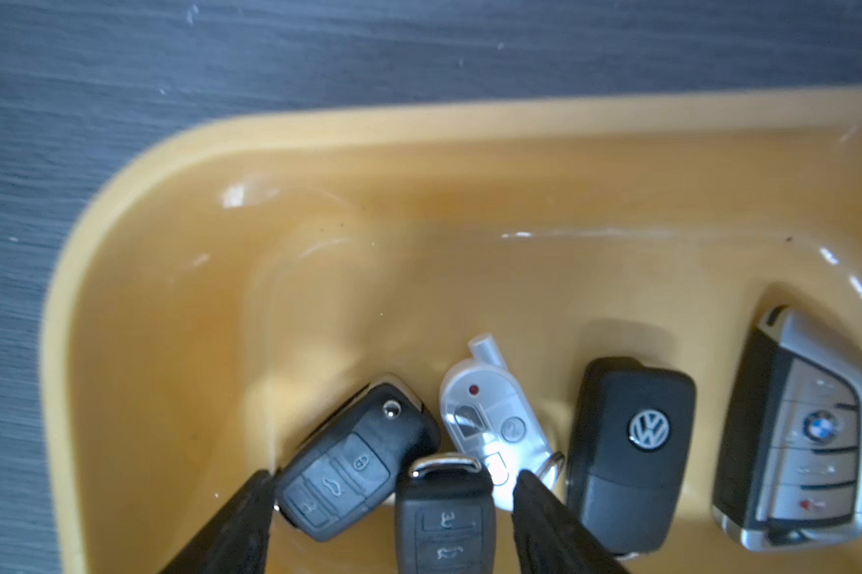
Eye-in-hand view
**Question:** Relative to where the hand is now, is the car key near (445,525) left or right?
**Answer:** right

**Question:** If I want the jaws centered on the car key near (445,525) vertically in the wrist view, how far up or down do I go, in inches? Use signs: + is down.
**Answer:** +0.6

